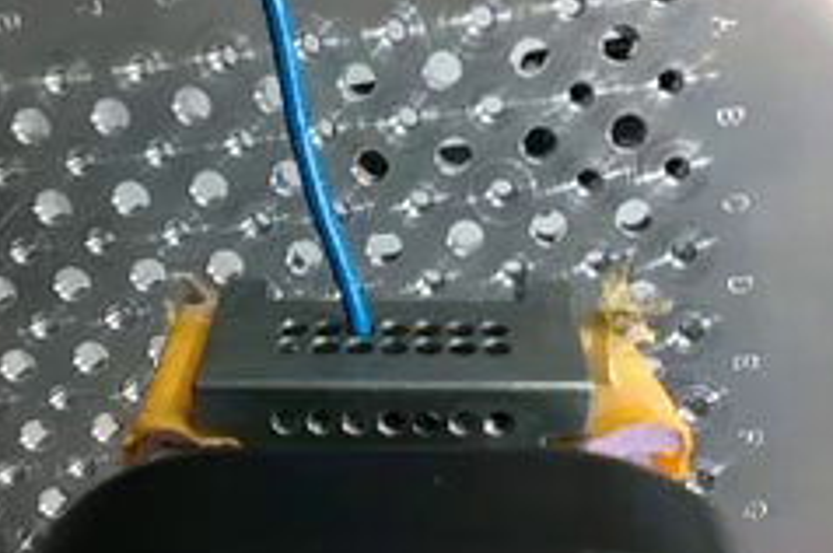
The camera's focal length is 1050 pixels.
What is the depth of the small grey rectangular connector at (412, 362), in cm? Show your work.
Actual size ≈ 4.2 cm
Edges: (204, 362), (582, 362)
Apparent size = 582 - 204 = 378 px
Distance = focal length × actual size / apparent size = 1050 × 4.2 / 378 = 11.7 cm
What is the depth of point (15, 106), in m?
0.253
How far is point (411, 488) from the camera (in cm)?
8.3
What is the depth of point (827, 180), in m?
0.240
